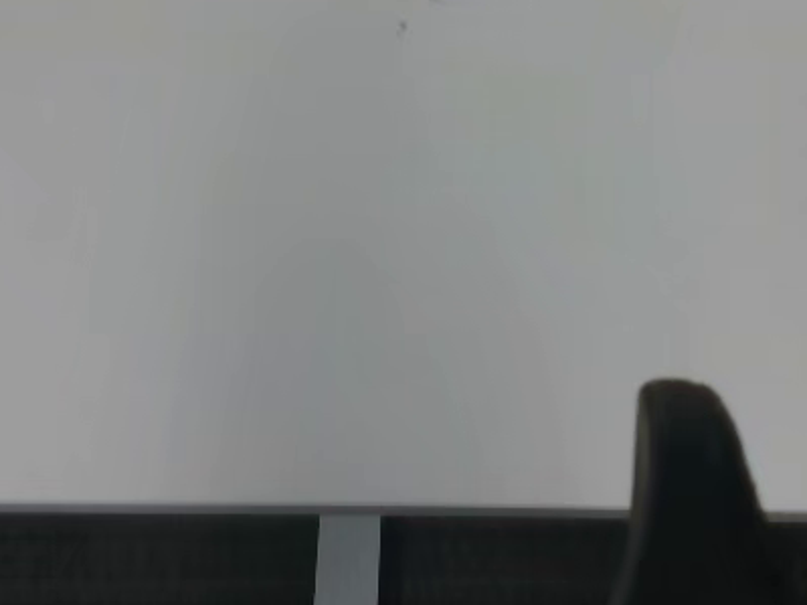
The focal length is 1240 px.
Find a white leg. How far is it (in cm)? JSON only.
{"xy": [344, 585], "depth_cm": 123.4}
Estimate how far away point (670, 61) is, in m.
0.548
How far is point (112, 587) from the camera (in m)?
1.279
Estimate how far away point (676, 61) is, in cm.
54.7
